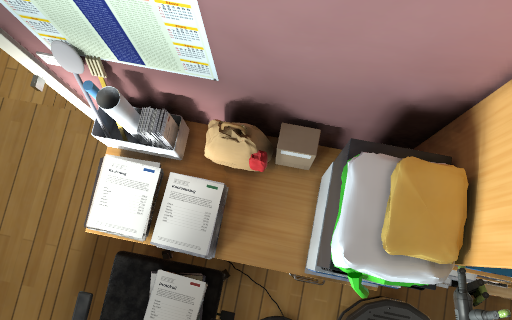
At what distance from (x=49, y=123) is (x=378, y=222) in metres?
2.199

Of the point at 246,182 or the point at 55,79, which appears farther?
the point at 246,182

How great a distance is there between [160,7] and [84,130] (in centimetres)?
185.2

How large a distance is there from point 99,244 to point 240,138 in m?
1.448

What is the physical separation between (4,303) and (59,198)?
60.2 centimetres

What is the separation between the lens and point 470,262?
99.9 cm

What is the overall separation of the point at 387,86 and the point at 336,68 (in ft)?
0.471

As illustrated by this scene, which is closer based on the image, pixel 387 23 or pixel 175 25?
pixel 387 23

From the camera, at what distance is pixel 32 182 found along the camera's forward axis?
262.2 centimetres

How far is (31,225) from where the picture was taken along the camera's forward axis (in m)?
2.577

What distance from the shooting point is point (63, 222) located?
2.576 meters

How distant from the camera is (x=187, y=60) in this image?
4.119ft

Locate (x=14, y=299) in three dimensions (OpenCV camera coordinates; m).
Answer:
(-1.262, 0.729, 2.504)

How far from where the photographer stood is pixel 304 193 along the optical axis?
1.788 m

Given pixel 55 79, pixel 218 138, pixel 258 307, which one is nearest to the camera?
pixel 218 138

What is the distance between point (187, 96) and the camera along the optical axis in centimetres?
157.8

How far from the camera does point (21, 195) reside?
2.609 metres

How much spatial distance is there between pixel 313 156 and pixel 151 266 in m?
0.846

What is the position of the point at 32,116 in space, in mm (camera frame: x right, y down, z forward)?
(-1257, -245, 2695)

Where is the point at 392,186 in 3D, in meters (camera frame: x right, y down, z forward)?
(0.298, 0.058, 1.046)

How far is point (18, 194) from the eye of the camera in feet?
8.565

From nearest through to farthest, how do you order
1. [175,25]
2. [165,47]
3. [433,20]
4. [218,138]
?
1. [433,20]
2. [175,25]
3. [165,47]
4. [218,138]

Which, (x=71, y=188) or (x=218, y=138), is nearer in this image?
(x=218, y=138)
